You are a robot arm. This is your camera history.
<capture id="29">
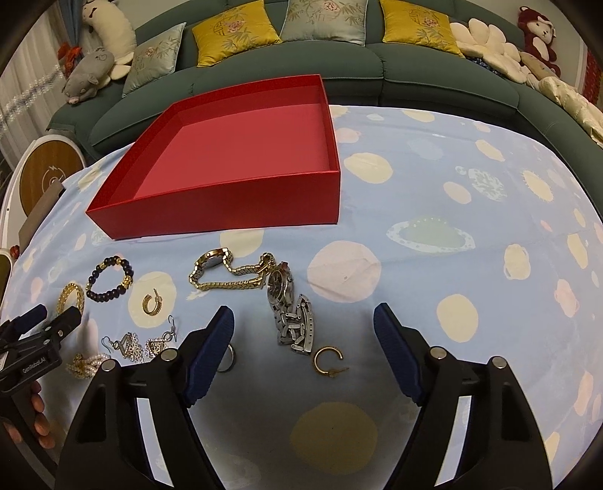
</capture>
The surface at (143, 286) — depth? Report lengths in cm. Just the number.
15.8
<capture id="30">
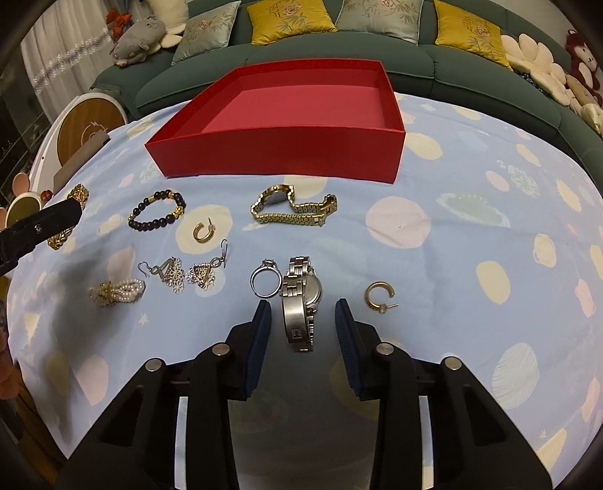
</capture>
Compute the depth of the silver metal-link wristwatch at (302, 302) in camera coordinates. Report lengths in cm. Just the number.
11.4
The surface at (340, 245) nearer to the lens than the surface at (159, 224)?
yes
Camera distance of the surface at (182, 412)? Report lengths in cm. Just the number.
10.0
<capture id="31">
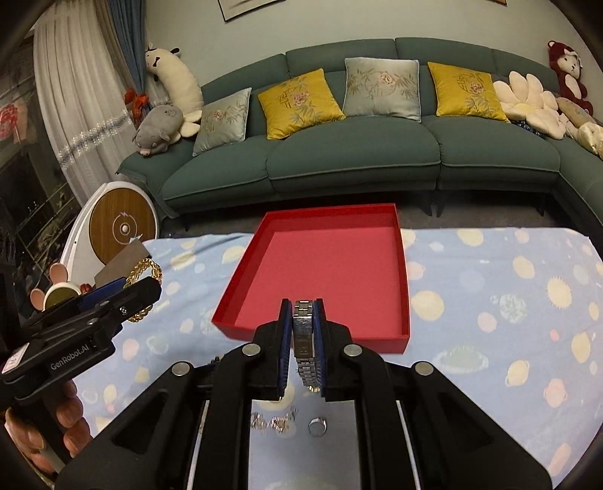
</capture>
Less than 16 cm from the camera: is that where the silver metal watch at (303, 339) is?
yes
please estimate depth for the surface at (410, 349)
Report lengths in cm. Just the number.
23.2
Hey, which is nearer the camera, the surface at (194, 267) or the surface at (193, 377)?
surface at (193, 377)
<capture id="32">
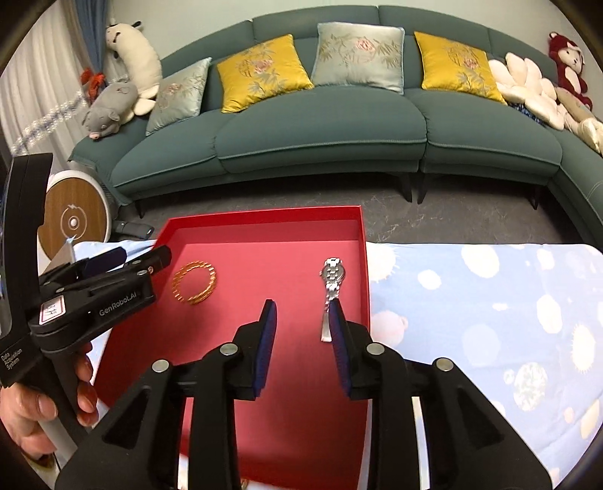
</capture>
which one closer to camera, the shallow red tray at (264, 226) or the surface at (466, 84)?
shallow red tray at (264, 226)
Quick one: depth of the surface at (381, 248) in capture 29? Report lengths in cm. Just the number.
15.6
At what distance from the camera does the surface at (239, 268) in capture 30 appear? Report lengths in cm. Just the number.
15.0
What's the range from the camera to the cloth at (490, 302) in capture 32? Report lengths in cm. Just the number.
16.9
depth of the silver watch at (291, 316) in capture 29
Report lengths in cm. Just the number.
12.8
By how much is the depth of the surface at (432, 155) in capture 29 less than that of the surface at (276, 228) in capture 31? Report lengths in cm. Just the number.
24.4
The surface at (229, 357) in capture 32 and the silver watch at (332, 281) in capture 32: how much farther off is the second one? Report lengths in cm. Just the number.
14.9
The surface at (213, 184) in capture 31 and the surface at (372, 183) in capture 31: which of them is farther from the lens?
surface at (213, 184) in capture 31
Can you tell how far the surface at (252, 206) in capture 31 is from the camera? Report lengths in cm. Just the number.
141.8
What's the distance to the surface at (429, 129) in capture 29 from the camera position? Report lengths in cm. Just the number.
24.4
